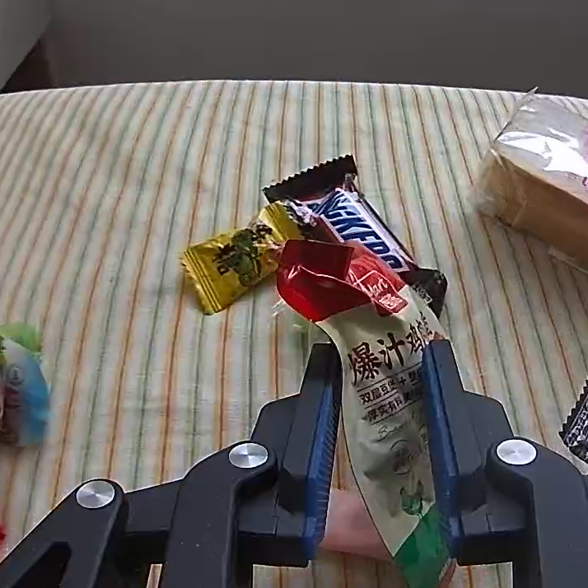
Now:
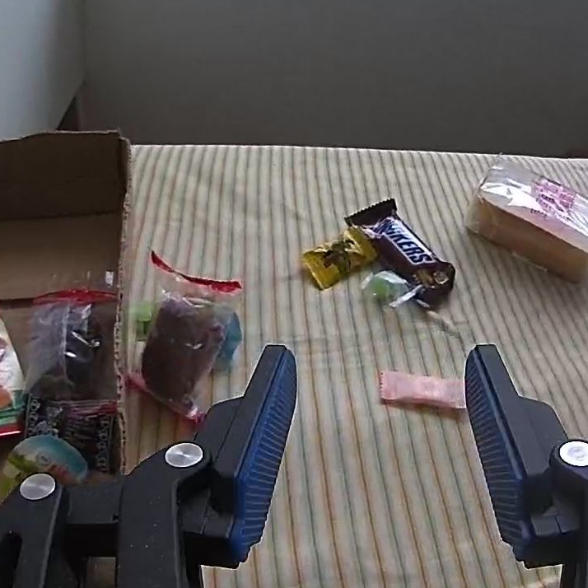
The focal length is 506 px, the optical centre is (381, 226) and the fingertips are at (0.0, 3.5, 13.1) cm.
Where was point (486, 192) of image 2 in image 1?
[509, 147]
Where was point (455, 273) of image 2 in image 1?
[448, 287]
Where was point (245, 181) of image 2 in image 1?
[138, 133]
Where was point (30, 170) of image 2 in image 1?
out of view
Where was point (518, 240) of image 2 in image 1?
[559, 229]
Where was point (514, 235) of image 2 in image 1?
[553, 221]
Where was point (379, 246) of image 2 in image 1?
[313, 238]
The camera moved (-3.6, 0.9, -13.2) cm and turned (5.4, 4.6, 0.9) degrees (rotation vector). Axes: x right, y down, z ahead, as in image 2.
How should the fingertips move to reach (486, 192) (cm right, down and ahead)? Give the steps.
Same point in image 1: (509, 147)
Lens distortion: small
Corrected for the turn = (509, 147) rotated by (-5.4, -4.6, -0.9) degrees = (465, 195)
Disparity in x = 465 - 486 = -21 px
Pixels from centre = 465 - 381 = 84 px
Depth = (focal length * move right - pixels from centre * move ahead) / disparity = (506 * (-3.6) - 84 * (-13.2)) / (-21) = (-1821.6 - (-1108.8)) / (-21) = -712.8 / (-21) = 33.9 cm
Right of the camera = (x - centre x) * depth / focal length = (486 - 381) * 33.9 / 506 = 7.0 cm
Down from the camera = (y - centre y) * depth / focal length = (192 - 226) * 33.9 / 506 = -2.3 cm
From the fingertips = (right, down, depth) - fingertips = (7.0, -2.3, 33.9) - (0.0, 3.5, 13.1) = (7.0, -5.8, 20.8) cm
Would closing now pinch that exact spot? no
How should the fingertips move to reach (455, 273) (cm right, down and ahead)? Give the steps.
Same point in image 1: (448, 287)
Lens distortion: small
Corrected for the turn = (448, 287) rotated by (-5.4, -4.6, -0.9) degrees = (409, 335)
Disparity in y = 335 - 273 = 62 px
Pixels from centre = 335 - 226 = 109 px
Depth = (focal length * move down - pixels from centre * move ahead) / disparity = (506 * 0.9 - 109 * (-13.2)) / 62 = (455.4 - (-1438.8)) / 62 = 1894.2 / 62 = 30.6 cm
Right of the camera = (x - centre x) * depth / focal length = (455 - 381) * 30.6 / 506 = 4.5 cm
Down from the camera = (y - centre y) * depth / focal length = (273 - 226) * 30.6 / 506 = 2.8 cm
From the fingertips = (right, down, depth) - fingertips = (4.5, 2.8, 30.6) - (0.0, 3.5, 13.1) = (4.5, -0.7, 17.5) cm
Would closing now pinch that exact spot? no
